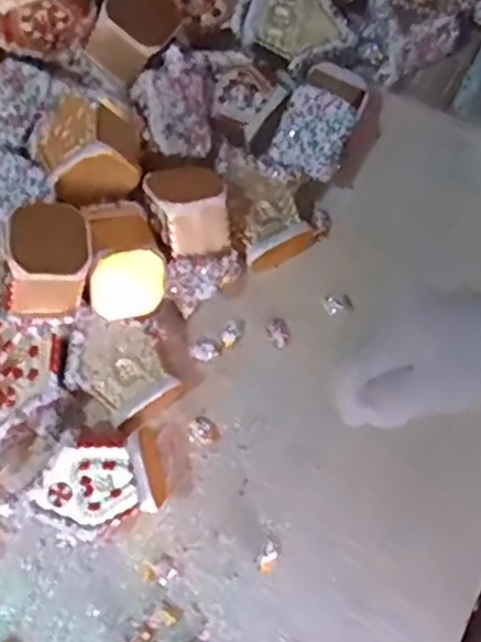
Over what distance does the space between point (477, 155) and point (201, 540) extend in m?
0.36

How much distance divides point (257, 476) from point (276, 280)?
141 mm

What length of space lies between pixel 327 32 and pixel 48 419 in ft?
1.15

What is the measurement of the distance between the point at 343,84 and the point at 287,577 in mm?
355

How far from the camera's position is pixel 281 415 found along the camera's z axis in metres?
0.55

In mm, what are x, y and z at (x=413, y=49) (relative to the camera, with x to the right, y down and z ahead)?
(135, -213, 571)

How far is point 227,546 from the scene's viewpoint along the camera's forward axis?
1.733 feet

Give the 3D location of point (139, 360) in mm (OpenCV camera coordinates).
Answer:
(-66, 25, 518)

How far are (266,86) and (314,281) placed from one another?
0.499ft

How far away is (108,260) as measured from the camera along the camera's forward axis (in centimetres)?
48.2

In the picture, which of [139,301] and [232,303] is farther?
[232,303]

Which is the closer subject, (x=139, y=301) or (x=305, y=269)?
(x=139, y=301)

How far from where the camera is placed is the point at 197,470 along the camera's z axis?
542 millimetres

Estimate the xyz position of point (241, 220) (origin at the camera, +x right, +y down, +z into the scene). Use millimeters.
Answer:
(2, -72, 540)

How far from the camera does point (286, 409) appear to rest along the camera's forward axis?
21.69 inches

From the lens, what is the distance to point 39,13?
1.674ft

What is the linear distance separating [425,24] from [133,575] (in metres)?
0.45

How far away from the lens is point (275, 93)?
1.841 feet

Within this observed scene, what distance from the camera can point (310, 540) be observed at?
52.8 centimetres

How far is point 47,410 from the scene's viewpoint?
20.74 inches
